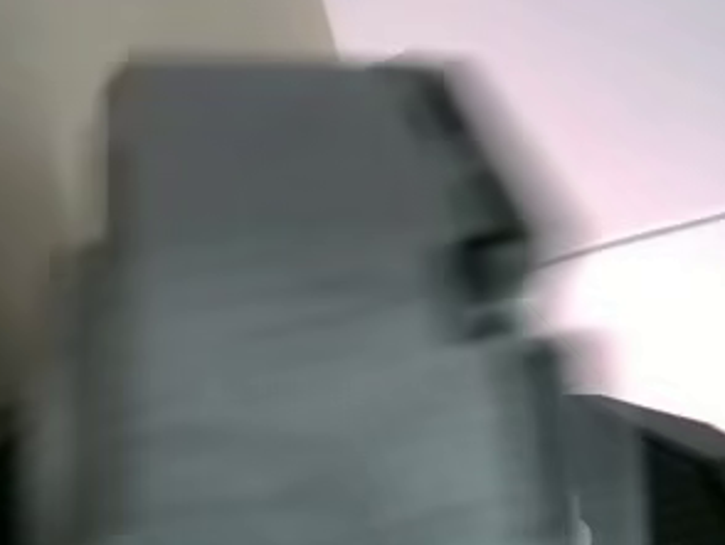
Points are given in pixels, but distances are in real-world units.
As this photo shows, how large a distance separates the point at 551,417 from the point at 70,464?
0.04 meters

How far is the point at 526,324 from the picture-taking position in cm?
7.9

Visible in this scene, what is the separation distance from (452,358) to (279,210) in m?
0.02

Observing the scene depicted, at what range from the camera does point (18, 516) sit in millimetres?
75

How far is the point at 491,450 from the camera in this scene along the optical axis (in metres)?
0.07

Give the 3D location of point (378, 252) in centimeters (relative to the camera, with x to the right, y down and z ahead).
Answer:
(0.1, -0.1, 7.6)

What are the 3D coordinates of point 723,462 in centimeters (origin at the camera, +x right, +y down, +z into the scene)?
(2.9, 1.5, 8.2)

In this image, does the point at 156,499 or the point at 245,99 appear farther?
the point at 245,99

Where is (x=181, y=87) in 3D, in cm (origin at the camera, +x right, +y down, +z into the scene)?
(-1.6, -1.7, 8.8)

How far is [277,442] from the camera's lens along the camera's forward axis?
6.8 centimetres

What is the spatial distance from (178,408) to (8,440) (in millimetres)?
19

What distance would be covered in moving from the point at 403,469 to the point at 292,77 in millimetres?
39

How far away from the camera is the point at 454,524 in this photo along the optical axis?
0.07 m

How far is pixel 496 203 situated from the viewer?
0.08m

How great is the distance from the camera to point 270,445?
67mm

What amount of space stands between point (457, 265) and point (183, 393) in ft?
0.08

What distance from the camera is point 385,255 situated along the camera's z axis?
77mm

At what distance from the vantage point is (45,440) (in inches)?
2.76

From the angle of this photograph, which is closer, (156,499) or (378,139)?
(156,499)
